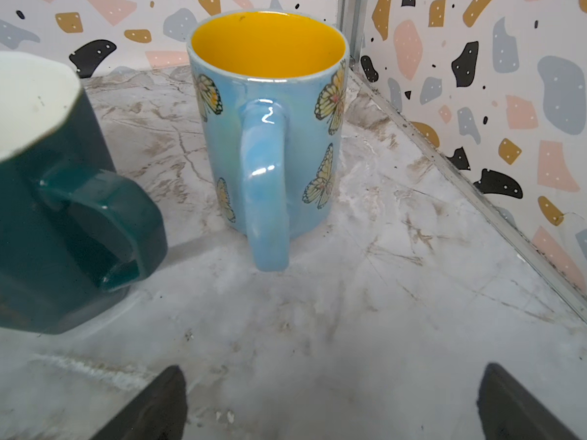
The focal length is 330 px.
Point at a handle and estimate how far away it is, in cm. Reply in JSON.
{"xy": [264, 119], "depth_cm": 14.6}
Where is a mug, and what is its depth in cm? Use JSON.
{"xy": [9, 217], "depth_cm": 11.4}
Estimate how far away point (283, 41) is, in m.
0.210
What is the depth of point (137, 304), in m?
0.191
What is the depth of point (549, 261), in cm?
30.4
